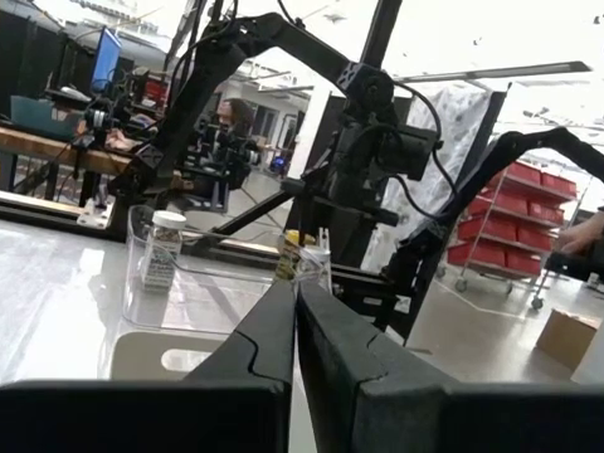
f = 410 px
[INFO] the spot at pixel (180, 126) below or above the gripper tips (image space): Above.
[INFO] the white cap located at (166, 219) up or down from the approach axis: Down.
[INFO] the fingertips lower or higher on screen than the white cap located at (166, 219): Lower.
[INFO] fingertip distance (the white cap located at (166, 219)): 0.398 m.
